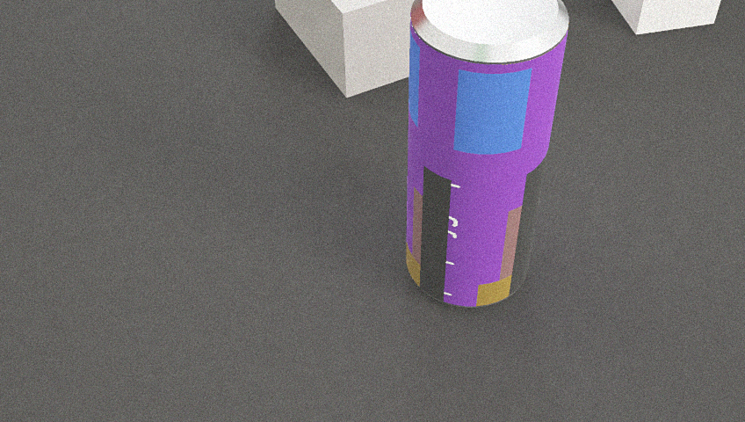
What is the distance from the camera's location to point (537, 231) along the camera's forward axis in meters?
0.414

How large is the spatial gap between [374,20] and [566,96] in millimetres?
109

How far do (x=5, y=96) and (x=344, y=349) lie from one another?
0.248m

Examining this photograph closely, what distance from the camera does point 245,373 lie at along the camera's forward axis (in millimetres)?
364

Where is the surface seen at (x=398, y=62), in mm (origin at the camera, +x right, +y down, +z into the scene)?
(14, -78, 483)

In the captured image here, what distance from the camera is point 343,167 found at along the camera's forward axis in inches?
17.54

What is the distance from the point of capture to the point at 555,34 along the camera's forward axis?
0.296m

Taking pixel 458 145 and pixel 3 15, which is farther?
pixel 3 15

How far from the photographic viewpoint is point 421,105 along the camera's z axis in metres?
0.318

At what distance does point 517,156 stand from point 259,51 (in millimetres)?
233

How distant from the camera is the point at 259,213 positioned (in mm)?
425

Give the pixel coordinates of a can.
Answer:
[479, 141]

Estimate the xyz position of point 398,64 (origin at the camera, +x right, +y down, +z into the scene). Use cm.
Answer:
(1.4, -7.8, 48.4)

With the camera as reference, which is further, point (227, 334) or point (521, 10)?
point (227, 334)

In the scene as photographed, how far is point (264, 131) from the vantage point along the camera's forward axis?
18.30 inches

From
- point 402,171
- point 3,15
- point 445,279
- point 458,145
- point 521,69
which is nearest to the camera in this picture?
point 521,69

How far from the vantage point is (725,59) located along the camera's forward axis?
500 millimetres

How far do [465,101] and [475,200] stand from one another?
4.6 centimetres
